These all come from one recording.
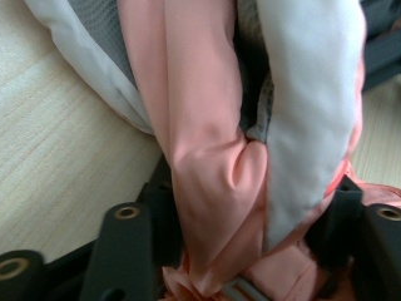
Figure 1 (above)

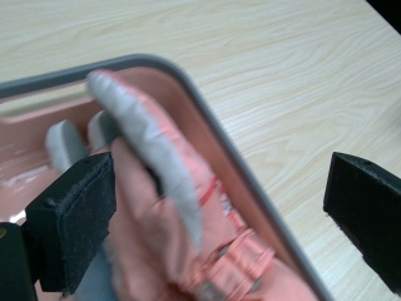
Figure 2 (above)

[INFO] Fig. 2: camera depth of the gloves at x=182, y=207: 6 in
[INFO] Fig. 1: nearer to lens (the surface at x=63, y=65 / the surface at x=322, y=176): the surface at x=322, y=176
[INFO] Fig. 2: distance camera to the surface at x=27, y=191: 9 in
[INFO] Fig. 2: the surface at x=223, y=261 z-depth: 6 in
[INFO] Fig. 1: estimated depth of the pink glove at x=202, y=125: 3 in
